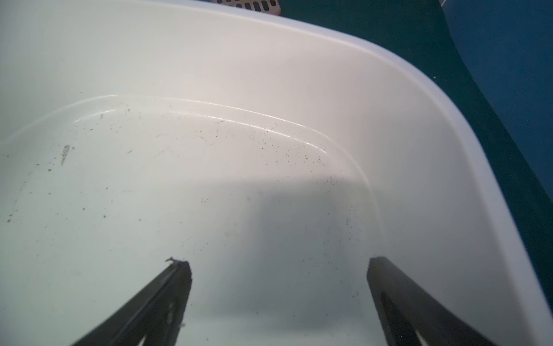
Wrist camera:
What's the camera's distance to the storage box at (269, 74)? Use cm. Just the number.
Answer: 14.1
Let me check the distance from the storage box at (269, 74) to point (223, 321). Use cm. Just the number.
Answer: 16.2
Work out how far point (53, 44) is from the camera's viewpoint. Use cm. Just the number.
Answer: 13.6
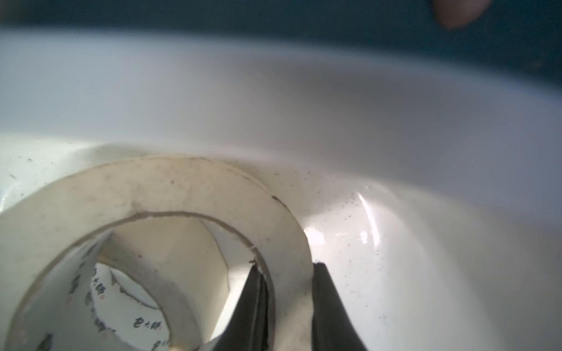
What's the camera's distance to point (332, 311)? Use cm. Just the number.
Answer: 6.3
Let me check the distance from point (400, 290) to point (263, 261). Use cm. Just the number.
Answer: 10.0
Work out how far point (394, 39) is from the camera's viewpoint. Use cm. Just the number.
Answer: 8.4
